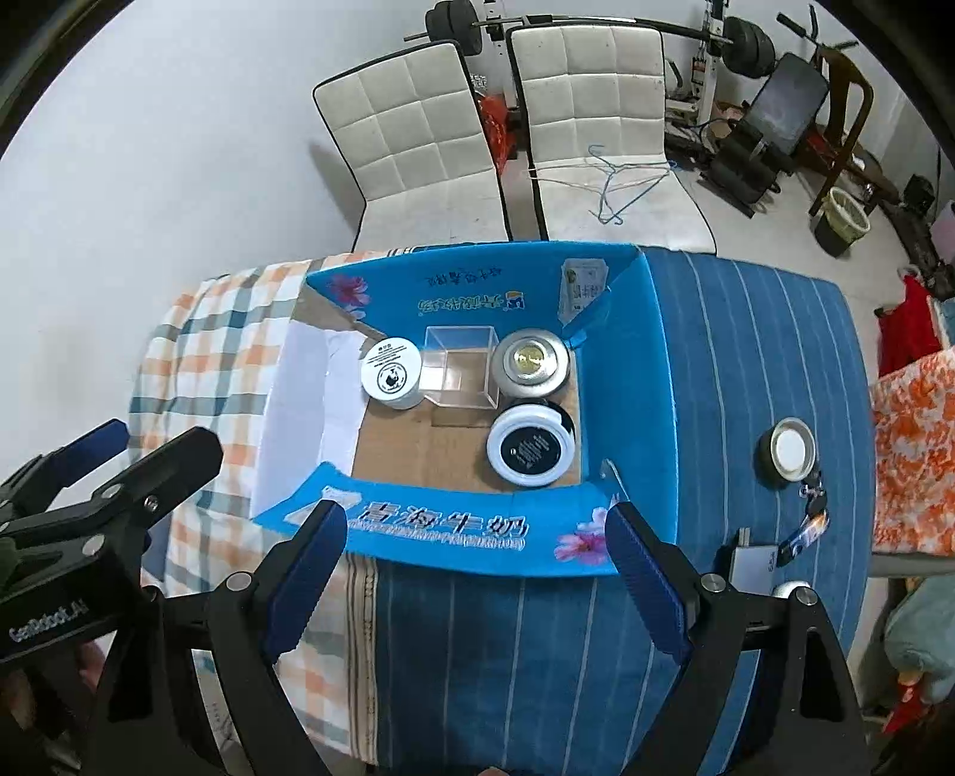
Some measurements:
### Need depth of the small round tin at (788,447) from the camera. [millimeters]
258 millimeters or so.

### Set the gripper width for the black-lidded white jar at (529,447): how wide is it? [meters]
Maybe 0.071 meters.

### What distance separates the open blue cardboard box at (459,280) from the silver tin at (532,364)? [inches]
Close to 3.9 inches.

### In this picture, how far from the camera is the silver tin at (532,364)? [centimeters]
Its depth is about 29.9 centimeters.

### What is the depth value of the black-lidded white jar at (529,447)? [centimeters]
About 28.7 centimeters from the camera.

